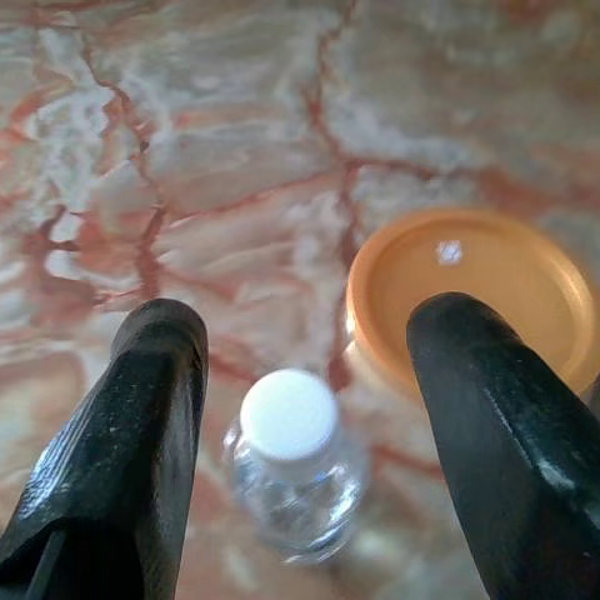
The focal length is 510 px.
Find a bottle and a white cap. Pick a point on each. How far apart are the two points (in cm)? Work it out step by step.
Bottle: pixel (299, 468), depth ≈ 14.8 cm
White cap: pixel (290, 413), depth ≈ 15.0 cm
Offset across the image ≈ 1.6 cm
Depth offset = 15.0 − 14.8 = 0.2 cm
Distance = √(offset across the image² + depth offset²) = √(1.6² + 0.2²) = 1.6 cm
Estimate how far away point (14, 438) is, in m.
0.296
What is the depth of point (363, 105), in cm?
45.1
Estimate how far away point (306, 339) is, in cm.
32.1
